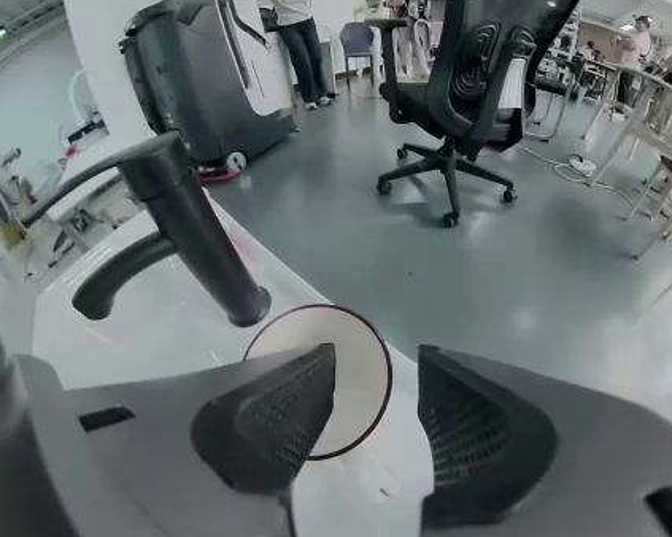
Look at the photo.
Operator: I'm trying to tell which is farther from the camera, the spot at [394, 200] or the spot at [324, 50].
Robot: the spot at [324, 50]
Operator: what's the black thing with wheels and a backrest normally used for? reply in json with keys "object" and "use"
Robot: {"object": "office chair", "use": "sitting at a desk or workstation"}
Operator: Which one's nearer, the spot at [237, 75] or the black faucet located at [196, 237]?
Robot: the black faucet located at [196, 237]
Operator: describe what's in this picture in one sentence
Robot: a two-fingered gripper is held over a round white plate with a dark rim on a white sink-like surface beside a black faucet, with an office chair, a big dark machine and a few people in the room behind.
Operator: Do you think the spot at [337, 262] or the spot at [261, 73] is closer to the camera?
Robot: the spot at [337, 262]
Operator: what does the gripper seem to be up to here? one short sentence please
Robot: it looks like it's reaching to pick up or set down a round, dark-rimmed dish.
